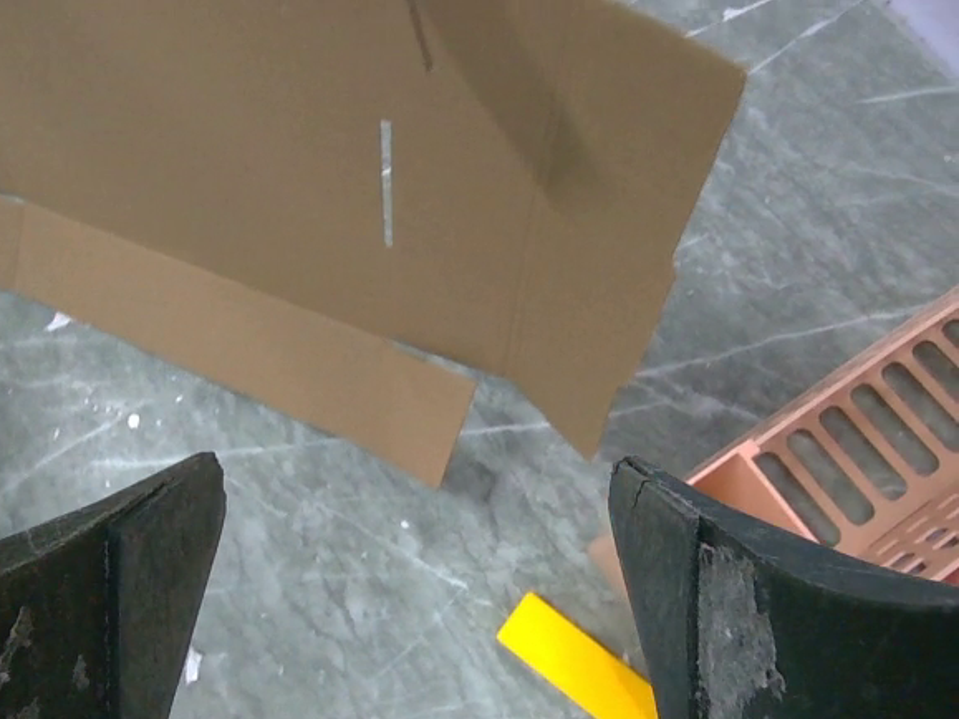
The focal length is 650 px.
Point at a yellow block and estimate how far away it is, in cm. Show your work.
Location: (537, 633)
Edge pixels: (569, 696), (605, 650)
Apparent size = √((605 − 569)² + (696 − 650)²) = 58 px
True size ≈ 2.8 cm
Distance from the camera = focal length × true size / apparent size = 650 × 2.8 / 58 = 31.4 cm
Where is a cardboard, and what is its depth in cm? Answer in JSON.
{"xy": [199, 138], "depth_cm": 29.4}
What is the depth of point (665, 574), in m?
0.113
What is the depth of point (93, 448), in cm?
37.6
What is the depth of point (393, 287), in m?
0.308
